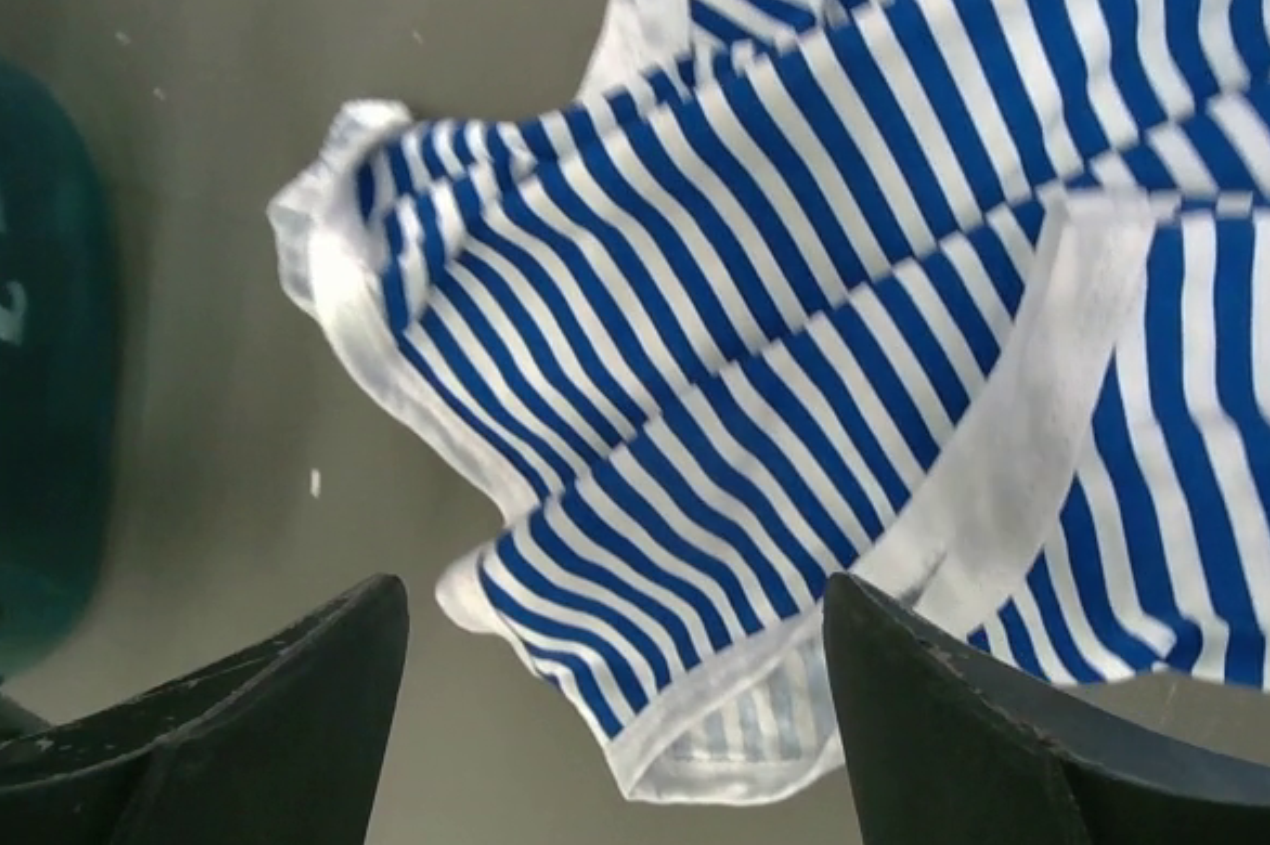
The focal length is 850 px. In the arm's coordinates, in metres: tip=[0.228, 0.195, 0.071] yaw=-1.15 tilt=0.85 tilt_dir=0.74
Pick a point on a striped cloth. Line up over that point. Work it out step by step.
Striped cloth: pixel (835, 295)
Where the gripper would land: (679, 552)
Offset right in the picture ≈ 0.033 m
Offset up in the picture ≈ 0.056 m
Picture right, in the arm's axes = (cos(yaw), sin(yaw)) = (cos(-1.15), sin(-1.15)) = (0.408, -0.913)
Picture up, in the arm's axes = (-sin(yaw), cos(yaw)) = (0.913, 0.408)
Move = offset right * picture right + offset up * picture up = 0.033 * (0.408, -0.913) + 0.056 * (0.913, 0.408) = (0.065, -0.007) m
Target = tip + move = (0.228, 0.195) + (0.065, -0.007) = (0.293, 0.188) m
Length of the move = sqrt(0.065^2 + (-0.007)^2) = 0.065 m
Lined up before the move (within 0.02 m)? 0.065 >= 0.02, so no
